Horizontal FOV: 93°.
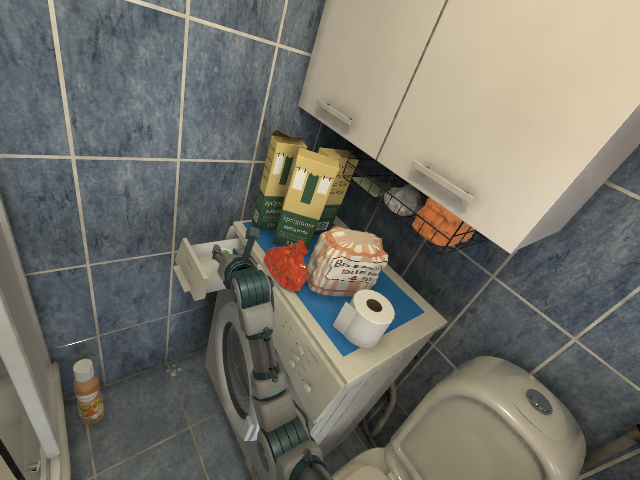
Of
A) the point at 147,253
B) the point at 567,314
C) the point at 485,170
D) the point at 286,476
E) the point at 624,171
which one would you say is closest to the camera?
the point at 286,476

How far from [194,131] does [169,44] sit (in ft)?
0.671

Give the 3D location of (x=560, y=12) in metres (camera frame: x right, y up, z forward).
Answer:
(0.358, 0.339, 0.456)

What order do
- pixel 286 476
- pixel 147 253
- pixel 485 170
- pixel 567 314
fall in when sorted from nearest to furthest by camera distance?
pixel 286 476 → pixel 485 170 → pixel 567 314 → pixel 147 253

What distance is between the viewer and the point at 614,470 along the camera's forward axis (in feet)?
2.421

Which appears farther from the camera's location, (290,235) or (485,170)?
(290,235)

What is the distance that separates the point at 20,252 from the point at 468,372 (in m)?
1.192

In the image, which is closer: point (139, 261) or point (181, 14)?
point (181, 14)

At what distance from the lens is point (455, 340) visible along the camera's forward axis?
100.7 cm

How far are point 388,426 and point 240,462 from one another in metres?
0.614

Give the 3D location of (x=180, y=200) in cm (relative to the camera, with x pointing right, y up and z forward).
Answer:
(-42.4, 12.0, 93.1)

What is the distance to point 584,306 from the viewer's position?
73.8 cm

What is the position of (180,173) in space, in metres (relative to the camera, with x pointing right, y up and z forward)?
(-0.400, 0.191, 0.878)

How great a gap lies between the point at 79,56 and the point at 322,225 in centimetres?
73.3

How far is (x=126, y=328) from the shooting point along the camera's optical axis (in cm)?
113.1

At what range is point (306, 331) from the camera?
0.754m

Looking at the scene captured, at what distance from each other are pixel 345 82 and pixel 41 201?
79.4cm

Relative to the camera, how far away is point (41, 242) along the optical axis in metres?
0.779

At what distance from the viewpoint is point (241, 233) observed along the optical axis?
96.1 centimetres

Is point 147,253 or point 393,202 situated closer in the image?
point 393,202

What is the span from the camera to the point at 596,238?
27.70 inches

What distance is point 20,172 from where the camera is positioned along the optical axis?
667 millimetres

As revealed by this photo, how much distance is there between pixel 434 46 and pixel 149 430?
5.049 ft
